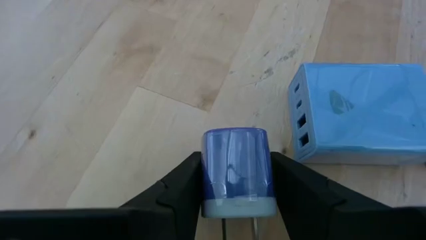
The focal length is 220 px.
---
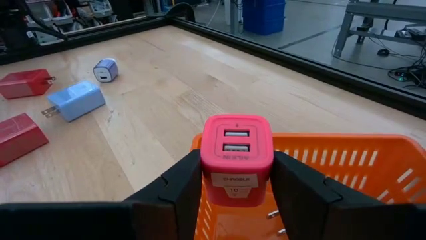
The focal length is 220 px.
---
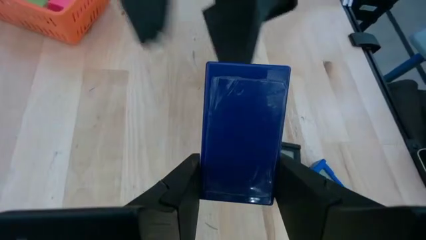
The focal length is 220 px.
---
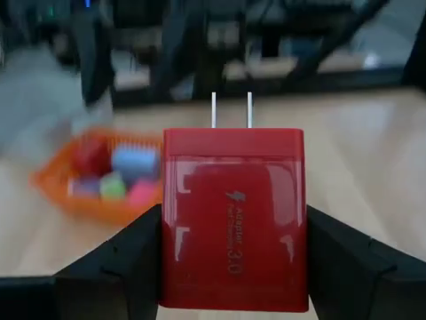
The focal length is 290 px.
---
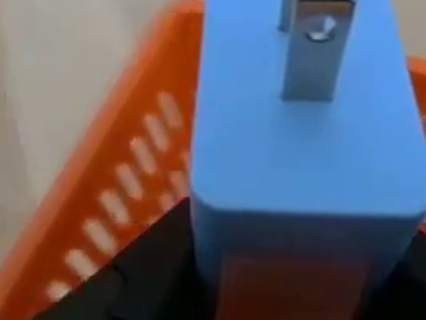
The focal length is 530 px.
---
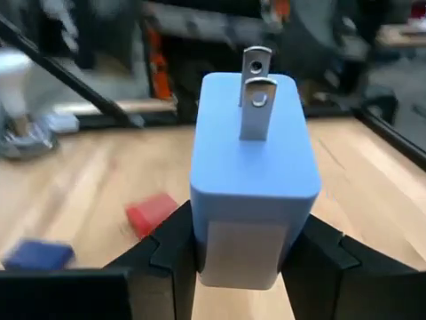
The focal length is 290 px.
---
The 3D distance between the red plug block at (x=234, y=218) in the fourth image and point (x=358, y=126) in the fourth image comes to 0.413 m.
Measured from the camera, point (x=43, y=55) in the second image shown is 0.492 m away.
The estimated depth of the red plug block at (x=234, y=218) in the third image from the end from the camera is 0.086 m.
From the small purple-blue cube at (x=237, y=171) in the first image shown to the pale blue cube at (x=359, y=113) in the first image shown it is 0.056 m.
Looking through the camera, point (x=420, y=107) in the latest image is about 2.866 m away.
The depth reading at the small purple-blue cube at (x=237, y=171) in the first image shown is 0.078 m.
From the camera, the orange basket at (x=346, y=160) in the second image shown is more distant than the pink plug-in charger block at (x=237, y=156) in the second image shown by 0.065 m.
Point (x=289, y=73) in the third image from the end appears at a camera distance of 0.505 m.
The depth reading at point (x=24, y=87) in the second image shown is 0.333 m.
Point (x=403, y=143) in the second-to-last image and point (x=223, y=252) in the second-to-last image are 0.026 m apart.
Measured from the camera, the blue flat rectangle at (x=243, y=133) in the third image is 0.087 m away.
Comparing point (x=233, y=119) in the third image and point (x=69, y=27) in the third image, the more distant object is point (x=69, y=27) in the third image.
